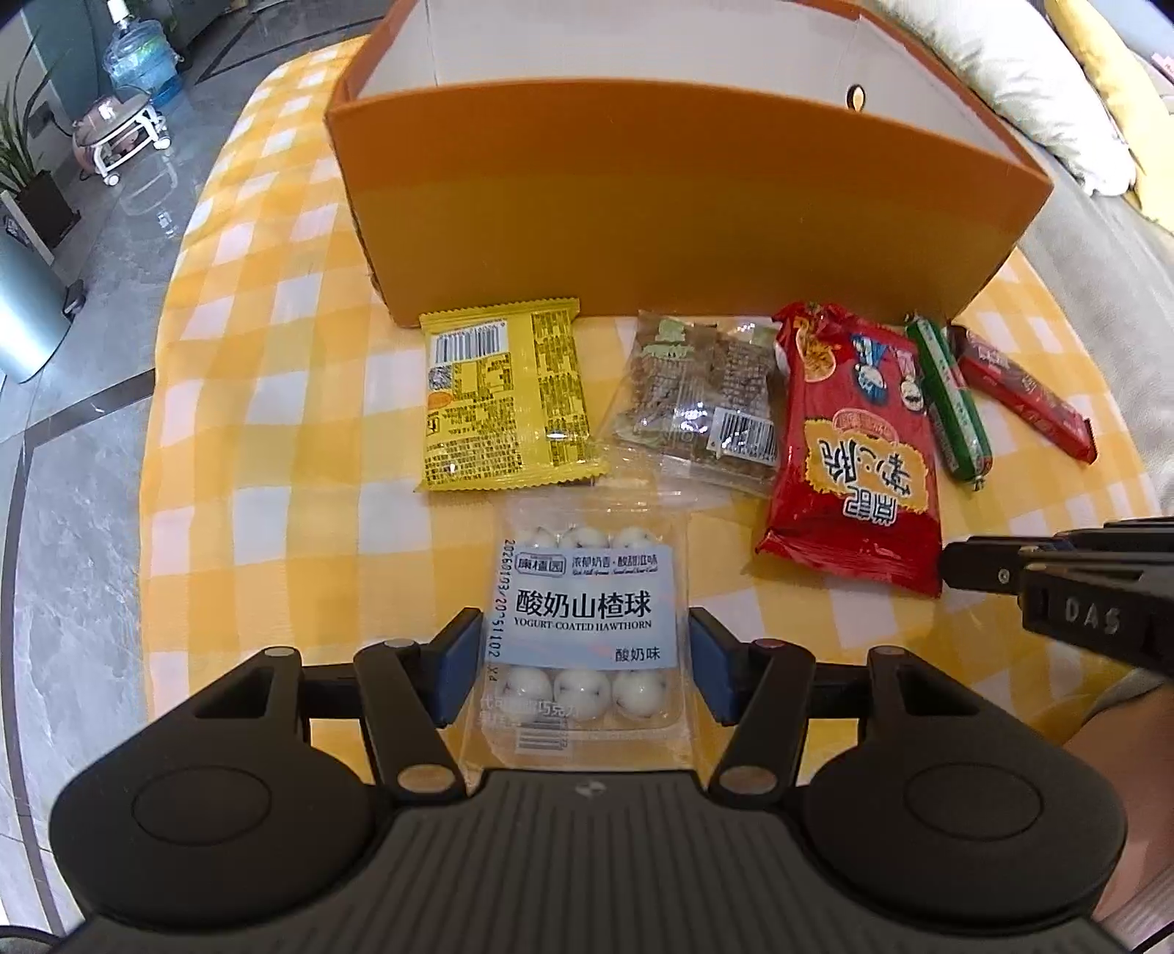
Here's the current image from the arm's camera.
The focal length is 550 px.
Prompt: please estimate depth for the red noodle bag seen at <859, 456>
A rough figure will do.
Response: 18 cm.

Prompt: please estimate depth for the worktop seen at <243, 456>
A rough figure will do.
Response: 20 cm.

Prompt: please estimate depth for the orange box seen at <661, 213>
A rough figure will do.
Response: 18 cm.

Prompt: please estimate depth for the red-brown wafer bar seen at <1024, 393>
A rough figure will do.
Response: 22 cm.

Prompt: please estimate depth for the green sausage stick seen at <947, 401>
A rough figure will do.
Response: 21 cm.

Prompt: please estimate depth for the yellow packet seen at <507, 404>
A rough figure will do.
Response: 20 cm.

